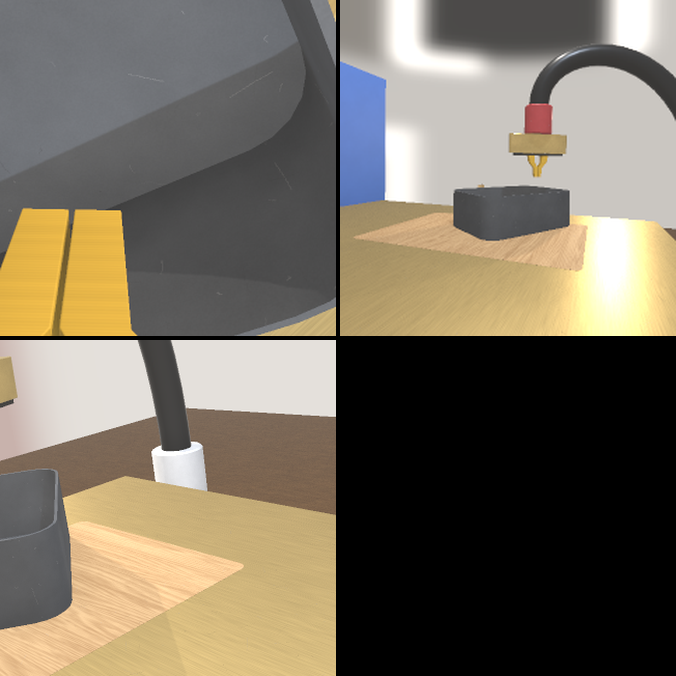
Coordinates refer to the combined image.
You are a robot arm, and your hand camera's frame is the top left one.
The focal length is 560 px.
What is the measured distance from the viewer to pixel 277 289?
17.5 cm

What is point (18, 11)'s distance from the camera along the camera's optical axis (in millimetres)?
192

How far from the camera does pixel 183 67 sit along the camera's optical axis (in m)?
0.208

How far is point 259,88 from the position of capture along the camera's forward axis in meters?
0.215

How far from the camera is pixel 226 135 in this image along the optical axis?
22.7 cm

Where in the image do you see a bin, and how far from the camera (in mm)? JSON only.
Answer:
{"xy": [33, 90], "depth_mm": 211}

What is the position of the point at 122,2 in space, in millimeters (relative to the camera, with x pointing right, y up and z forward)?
(-16, 58, 192)

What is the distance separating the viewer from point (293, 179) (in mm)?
203

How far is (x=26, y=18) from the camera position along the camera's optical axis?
0.194 metres

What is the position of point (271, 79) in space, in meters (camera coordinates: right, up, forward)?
(0.039, 0.034, 0.213)

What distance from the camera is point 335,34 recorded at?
11.3 cm
